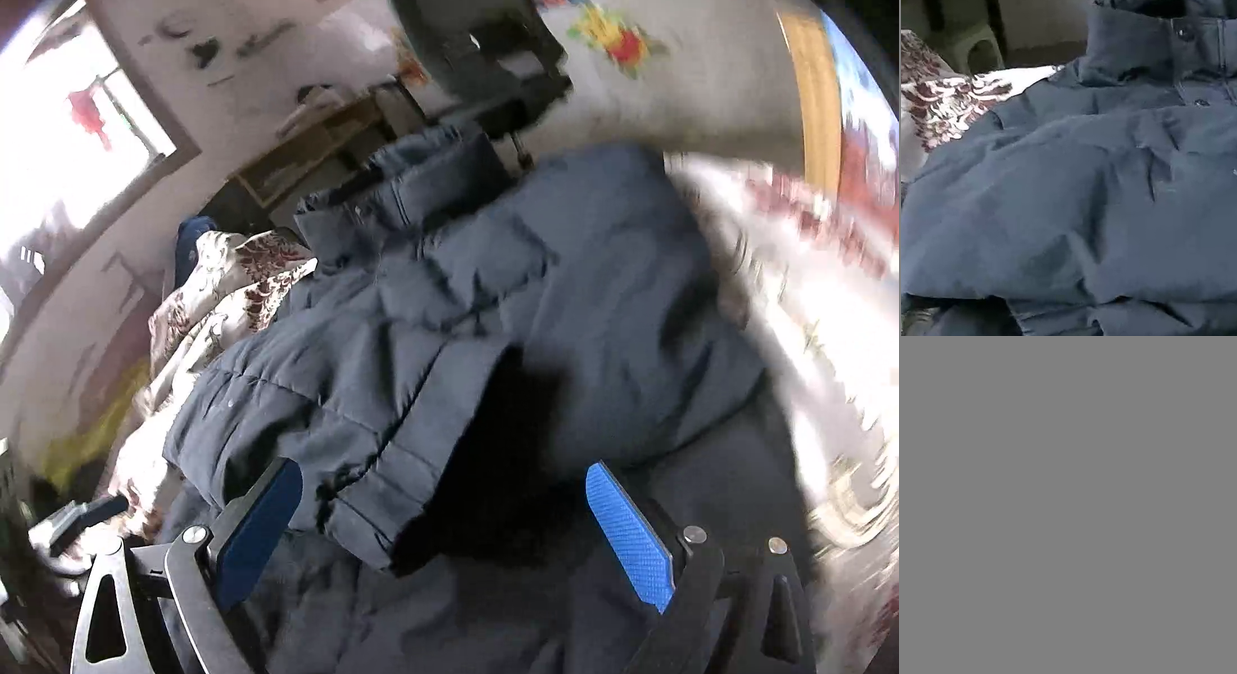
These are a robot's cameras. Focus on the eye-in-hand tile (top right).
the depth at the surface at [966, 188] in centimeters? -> 23.5 cm
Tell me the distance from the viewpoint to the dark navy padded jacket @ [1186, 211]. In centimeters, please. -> 20.0 cm
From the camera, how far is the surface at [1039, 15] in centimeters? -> 183.3 cm
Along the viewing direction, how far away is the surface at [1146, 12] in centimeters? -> 39.2 cm
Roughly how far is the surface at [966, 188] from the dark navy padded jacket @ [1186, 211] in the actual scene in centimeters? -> 13.3 cm
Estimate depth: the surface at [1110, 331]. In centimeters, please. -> 18.2 cm
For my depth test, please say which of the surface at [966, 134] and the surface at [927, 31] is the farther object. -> the surface at [927, 31]
